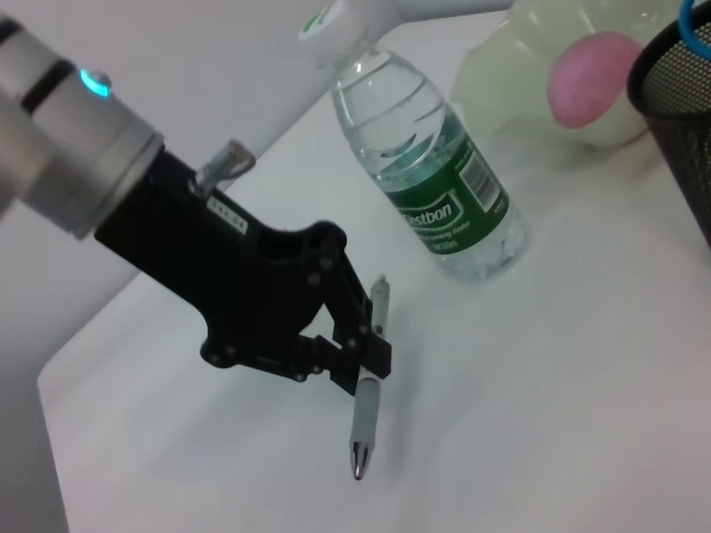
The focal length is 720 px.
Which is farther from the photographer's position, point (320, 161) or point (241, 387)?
point (320, 161)

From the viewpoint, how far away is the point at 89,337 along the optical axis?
0.788 m

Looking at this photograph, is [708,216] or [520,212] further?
[520,212]

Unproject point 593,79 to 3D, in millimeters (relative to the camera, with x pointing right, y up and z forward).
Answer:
(138, 109, 423)

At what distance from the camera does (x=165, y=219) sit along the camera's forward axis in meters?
0.295

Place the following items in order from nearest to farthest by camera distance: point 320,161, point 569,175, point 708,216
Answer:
1. point 708,216
2. point 569,175
3. point 320,161

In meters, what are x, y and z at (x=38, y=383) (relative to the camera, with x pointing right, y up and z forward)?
(-0.339, -0.125, 0.784)

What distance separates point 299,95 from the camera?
88.6cm

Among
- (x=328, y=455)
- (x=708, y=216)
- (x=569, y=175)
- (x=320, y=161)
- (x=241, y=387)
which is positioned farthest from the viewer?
(x=320, y=161)

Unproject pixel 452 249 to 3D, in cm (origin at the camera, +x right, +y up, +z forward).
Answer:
(5.7, 1.0, 42.4)

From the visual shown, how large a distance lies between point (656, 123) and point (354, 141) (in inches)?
6.68

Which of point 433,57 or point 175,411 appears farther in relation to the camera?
point 433,57

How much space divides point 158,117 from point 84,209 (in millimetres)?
566

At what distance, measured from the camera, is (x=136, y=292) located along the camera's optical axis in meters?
0.800

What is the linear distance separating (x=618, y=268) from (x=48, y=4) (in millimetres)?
626

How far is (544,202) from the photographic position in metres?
0.458

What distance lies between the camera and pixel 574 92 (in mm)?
430

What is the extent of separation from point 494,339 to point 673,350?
0.324ft

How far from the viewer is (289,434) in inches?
17.65

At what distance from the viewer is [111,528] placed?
49.4cm

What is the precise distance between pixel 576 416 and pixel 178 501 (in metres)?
0.269

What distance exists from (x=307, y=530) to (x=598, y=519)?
15.6 cm

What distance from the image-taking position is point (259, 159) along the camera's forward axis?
34.21 inches
